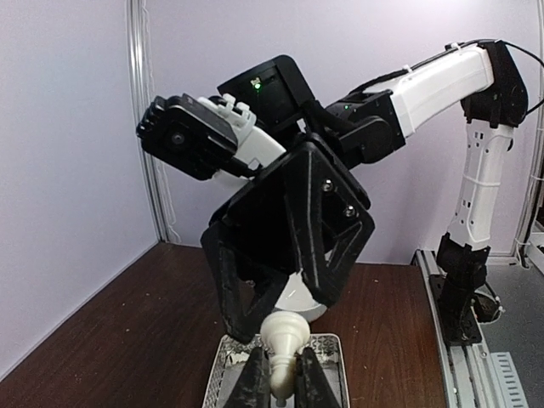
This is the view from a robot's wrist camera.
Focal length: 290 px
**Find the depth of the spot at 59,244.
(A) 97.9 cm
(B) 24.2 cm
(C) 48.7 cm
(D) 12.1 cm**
C

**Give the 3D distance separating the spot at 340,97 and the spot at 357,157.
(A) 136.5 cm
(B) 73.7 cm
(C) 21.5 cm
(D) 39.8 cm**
D

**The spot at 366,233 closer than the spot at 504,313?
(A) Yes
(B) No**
A

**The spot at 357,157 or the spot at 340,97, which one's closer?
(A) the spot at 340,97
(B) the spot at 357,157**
B

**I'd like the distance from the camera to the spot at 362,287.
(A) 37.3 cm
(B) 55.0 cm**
B

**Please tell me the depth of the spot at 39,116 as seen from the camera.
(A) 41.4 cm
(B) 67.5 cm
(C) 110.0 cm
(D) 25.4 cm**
A

